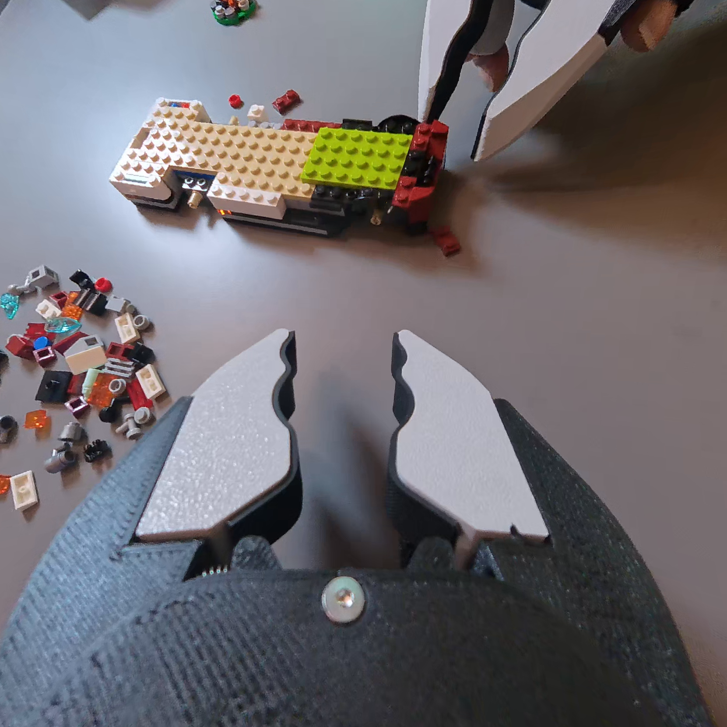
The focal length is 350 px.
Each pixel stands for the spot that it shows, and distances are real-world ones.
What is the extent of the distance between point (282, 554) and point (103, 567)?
0.097m

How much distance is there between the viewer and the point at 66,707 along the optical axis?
39 mm

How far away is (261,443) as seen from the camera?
0.079 meters

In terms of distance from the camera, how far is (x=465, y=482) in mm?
73

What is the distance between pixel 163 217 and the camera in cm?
20.3

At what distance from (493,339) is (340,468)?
3.43 inches

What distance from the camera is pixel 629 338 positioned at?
0.152 metres

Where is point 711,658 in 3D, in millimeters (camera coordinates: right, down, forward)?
(109, 93, 119)

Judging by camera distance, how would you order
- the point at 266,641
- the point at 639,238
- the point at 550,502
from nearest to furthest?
the point at 266,641
the point at 550,502
the point at 639,238

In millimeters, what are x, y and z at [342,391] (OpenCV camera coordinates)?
(-10, 12, 159)

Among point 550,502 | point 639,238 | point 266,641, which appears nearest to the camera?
point 266,641

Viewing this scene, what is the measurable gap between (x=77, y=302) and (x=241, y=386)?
0.152 metres

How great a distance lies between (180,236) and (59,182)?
11.1 cm

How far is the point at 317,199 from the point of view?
0.551 feet

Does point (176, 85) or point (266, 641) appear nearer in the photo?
point (266, 641)

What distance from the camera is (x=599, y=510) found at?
0.228ft

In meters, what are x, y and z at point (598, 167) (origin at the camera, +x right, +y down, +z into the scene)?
(0.115, -0.096, 0.178)

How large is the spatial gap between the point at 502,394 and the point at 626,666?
10.8 centimetres

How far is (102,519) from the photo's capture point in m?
0.061

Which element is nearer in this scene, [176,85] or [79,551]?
[79,551]

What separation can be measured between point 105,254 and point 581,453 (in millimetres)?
262

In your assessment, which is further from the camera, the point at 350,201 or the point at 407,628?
the point at 350,201

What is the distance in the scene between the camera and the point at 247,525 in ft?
0.214
